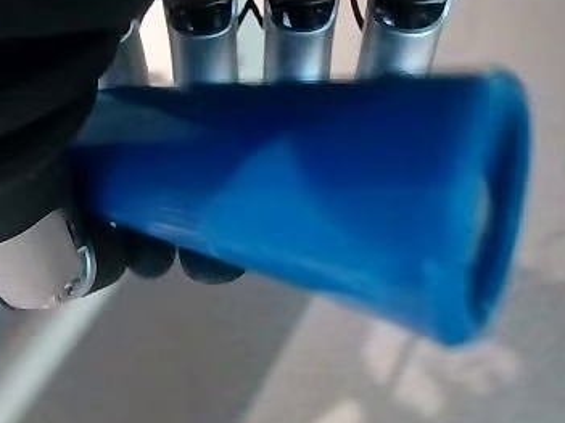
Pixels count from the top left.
**Question:** Verify: the surface at (98, 203) has smaller depth from the camera than the surface at (387, 304).
**Answer:** no

**Question:** Find the depth of the surface at (440, 213). Measure in cm. Leave out the unit.
**Answer:** 6.8

**Question:** Which of these two is further from the camera: the surface at (538, 367), the surface at (145, 132)?
**Answer:** surface at (538, 367)

**Question:** Find the distance between the surface at (488, 250) and the camera. Measure in cm. Leave out the unit.
**Answer:** 8.6

